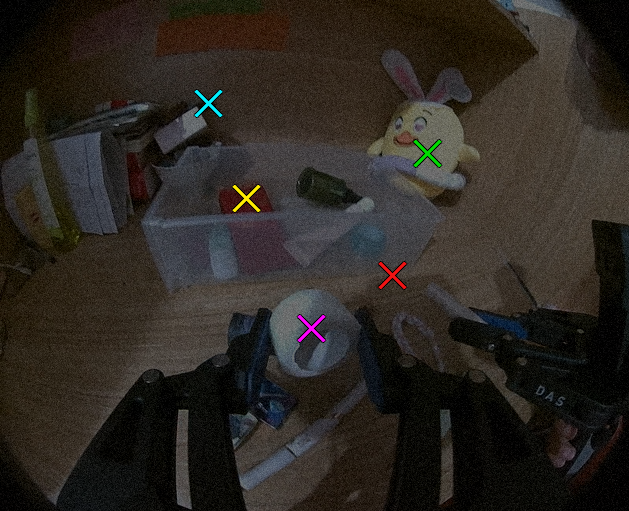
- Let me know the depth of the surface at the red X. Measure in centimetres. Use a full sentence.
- From the lens, the surface at the red X is about 24.6 cm away.
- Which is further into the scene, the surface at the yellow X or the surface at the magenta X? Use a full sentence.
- Checking the surface at the yellow X against the surface at the magenta X, the farther from the camera turns out to be the surface at the yellow X.
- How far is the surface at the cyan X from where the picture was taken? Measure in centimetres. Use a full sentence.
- From the viewpoint of this photo, the surface at the cyan X is 27.8 cm away.
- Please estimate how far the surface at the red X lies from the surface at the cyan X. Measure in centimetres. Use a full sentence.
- As the crow flies, the surface at the red X to the surface at the cyan X is 34.2 cm.
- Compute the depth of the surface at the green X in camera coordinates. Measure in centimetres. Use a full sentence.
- The depth at the surface at the green X is 31.5 cm.
